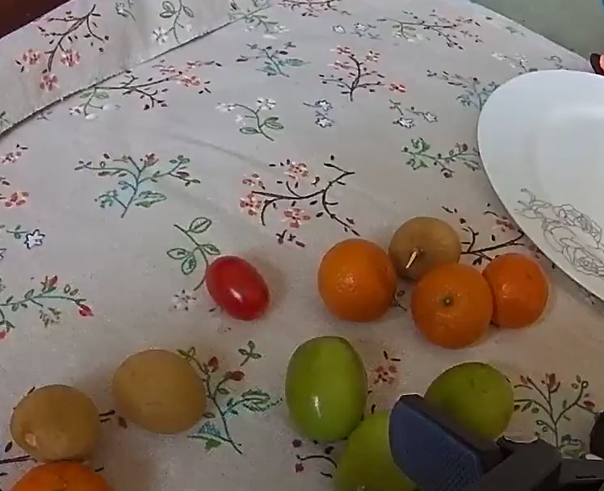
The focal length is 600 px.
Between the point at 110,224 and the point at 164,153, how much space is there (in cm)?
5.4

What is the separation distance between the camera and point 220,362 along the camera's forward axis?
21.9 cm

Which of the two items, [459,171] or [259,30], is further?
[259,30]

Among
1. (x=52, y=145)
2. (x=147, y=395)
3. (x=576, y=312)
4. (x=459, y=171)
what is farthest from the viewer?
(x=459, y=171)

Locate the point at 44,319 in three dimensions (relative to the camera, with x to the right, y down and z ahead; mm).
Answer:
(-99, 29, 217)

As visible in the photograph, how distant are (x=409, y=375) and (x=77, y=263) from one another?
0.141 m

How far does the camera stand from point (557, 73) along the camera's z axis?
371 millimetres

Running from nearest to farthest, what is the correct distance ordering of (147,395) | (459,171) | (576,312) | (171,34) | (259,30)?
(147,395)
(576,312)
(459,171)
(171,34)
(259,30)

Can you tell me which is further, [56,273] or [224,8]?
[224,8]

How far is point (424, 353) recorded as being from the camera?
23.4cm

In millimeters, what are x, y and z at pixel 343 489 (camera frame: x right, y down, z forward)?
(15, 76, 180)

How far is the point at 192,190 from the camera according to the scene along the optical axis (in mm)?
273

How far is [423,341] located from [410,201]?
0.077m

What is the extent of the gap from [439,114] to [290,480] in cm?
23.6

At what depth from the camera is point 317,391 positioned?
0.192m

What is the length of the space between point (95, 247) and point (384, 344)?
125 mm

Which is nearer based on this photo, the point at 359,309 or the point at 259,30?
the point at 359,309

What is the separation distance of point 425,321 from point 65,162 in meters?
0.185

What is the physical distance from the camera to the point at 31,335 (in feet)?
0.695

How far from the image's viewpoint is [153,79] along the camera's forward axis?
13.19 inches

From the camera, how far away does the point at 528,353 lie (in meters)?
0.239

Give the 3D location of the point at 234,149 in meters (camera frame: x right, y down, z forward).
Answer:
(-0.033, -0.047, 0.296)

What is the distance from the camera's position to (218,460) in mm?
194
